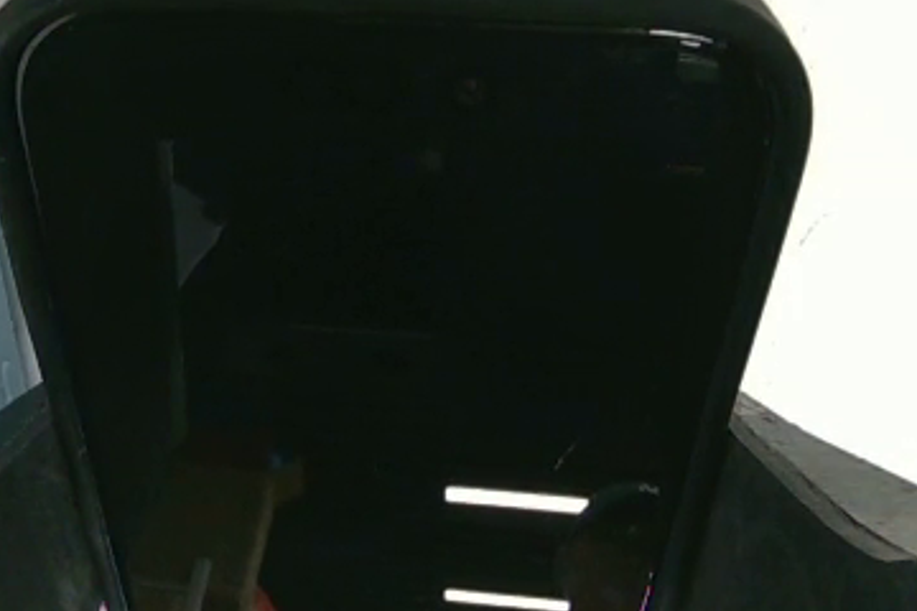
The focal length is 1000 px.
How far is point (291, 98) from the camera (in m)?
0.094
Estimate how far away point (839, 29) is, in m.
0.124
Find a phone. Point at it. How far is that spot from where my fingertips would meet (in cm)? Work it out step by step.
Where the fingertips would meet: pixel (389, 370), depth ~ 14.9 cm
Phone: pixel (398, 238), depth ~ 10.2 cm
Forward = object depth - fingertip depth = 10.2 - 14.9 = -4.7 cm
Right of the fingertips ~ 0.1 cm
Down from the fingertips ~ -1.9 cm
Total distance = sqrt(forward**2 + right**2 + down**2) = sqrt((-4.7)**2 + 0.1**2 + (-1.9)**2) = 5.1 cm
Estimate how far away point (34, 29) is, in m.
0.091
